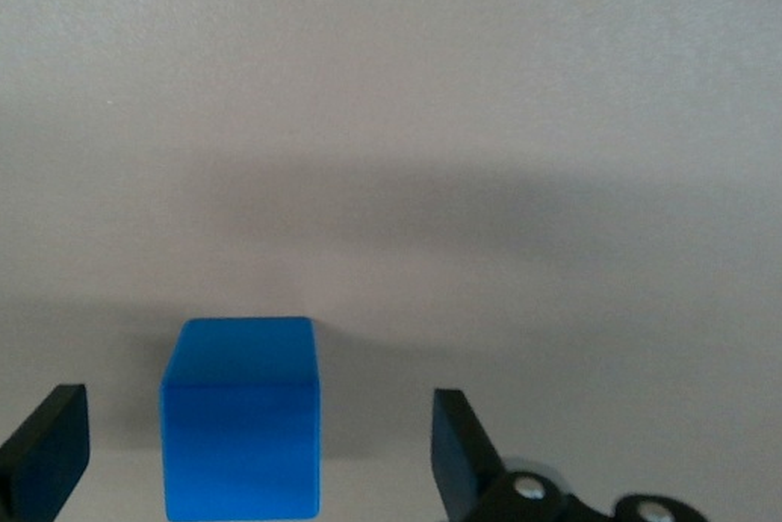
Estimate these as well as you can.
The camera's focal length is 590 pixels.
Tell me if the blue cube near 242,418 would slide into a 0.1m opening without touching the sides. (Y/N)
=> Y
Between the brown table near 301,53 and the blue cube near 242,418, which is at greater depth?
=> From the camera's viewpoint, the farther of the brown table near 301,53 and the blue cube near 242,418 is the brown table.
